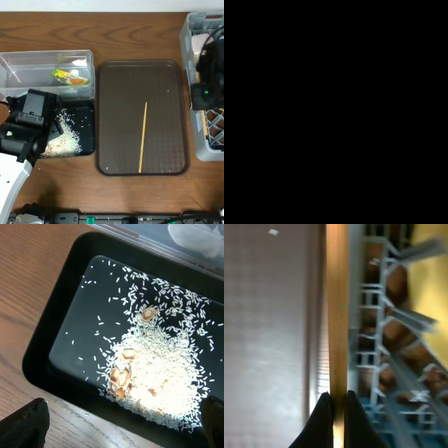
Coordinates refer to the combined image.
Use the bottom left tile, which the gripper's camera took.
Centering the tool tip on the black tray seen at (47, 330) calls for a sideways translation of 9.0 cm to the left.
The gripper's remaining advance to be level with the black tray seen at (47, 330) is 15.0 cm.
